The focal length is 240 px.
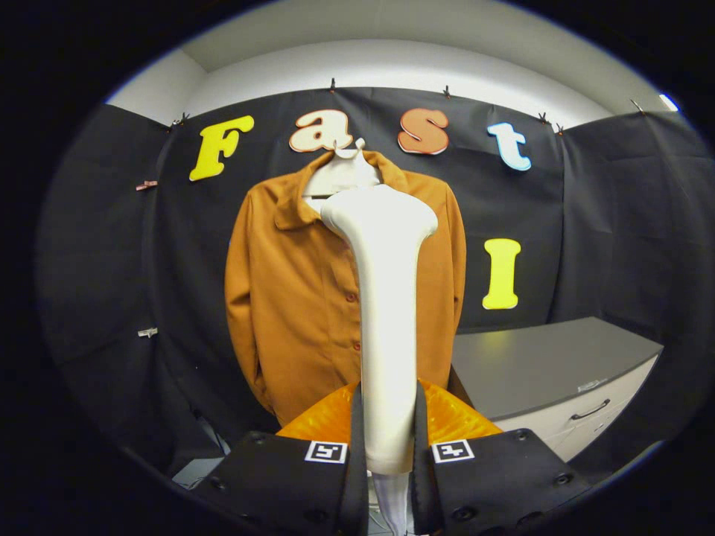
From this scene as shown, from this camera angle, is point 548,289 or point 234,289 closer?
point 234,289

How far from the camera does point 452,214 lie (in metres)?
0.41

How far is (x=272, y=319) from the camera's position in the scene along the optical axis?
399 mm

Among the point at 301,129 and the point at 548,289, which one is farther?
the point at 548,289

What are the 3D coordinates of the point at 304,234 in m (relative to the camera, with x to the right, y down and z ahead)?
(-0.091, -0.064, 0.401)

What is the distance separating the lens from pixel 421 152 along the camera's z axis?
780 mm

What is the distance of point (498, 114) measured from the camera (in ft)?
2.45

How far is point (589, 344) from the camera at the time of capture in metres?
0.33

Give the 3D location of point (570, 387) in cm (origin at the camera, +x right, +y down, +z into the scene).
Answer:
(32.3, 21.4, 22.1)

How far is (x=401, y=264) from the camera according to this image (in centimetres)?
12.6

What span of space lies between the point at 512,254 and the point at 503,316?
29.4 cm

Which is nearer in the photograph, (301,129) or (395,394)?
(395,394)

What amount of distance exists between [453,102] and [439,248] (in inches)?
35.56

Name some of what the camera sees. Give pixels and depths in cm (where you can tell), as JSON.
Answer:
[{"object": "grey-topped cabinet", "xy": [550, 357], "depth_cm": 33.5}, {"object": "dark handle", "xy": [590, 409]}, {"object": "white garment steamer", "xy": [386, 298], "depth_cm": 12.0}, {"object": "pale hanger", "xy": [341, 175]}, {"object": "orange-brown button-up shirt", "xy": [293, 298], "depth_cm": 40.4}]

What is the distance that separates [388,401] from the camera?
101mm

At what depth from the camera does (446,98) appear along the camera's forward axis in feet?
2.48

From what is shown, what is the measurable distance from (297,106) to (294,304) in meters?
0.90

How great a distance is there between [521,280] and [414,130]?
802mm
